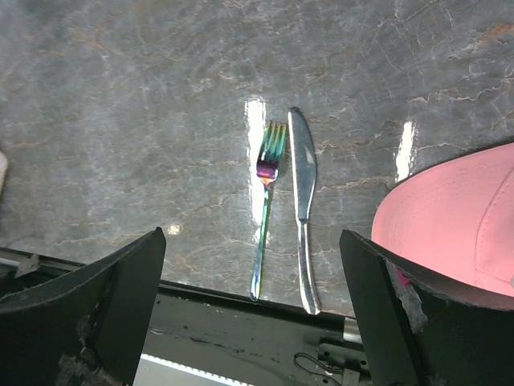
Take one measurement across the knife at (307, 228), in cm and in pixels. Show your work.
Real size ~ 22.1 cm
Edges: (299, 111), (314, 313)
Apparent size = sqrt((314 - 299)**2 + (313 - 111)**2) = 203 px
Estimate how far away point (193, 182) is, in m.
0.362
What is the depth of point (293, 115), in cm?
29.9
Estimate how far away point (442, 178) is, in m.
0.263
